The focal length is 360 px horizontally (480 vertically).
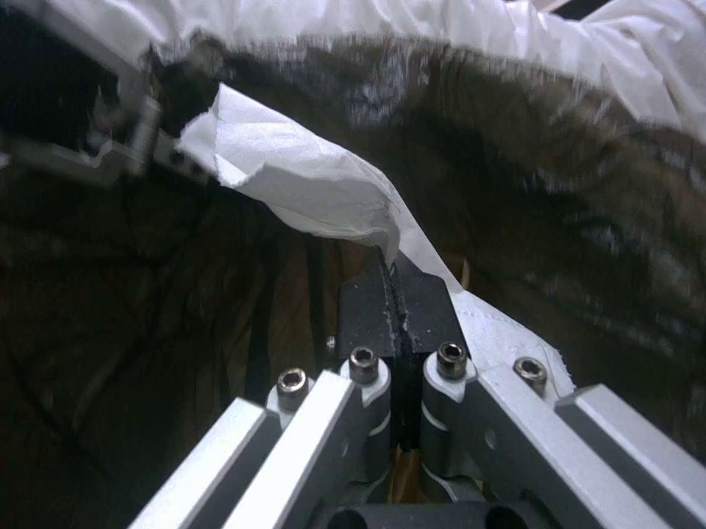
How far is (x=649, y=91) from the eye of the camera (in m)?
0.52

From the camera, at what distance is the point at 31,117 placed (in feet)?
0.44

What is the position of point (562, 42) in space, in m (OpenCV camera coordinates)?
(0.304, -0.239, 0.512)

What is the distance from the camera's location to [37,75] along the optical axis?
132mm

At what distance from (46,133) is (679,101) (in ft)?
2.37

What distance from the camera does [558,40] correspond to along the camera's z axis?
1.681 ft

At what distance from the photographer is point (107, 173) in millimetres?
159

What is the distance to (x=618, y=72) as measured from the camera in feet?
1.69

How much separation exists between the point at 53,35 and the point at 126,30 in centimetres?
24.0

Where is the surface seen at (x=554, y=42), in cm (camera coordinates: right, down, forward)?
(29.0, -23.7, 50.7)

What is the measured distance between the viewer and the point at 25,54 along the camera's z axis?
0.418ft

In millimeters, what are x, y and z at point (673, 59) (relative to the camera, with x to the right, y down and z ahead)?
(469, -223, 516)

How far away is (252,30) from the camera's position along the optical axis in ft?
1.11

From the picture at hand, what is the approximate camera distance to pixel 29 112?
134mm

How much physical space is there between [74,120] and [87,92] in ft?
0.03
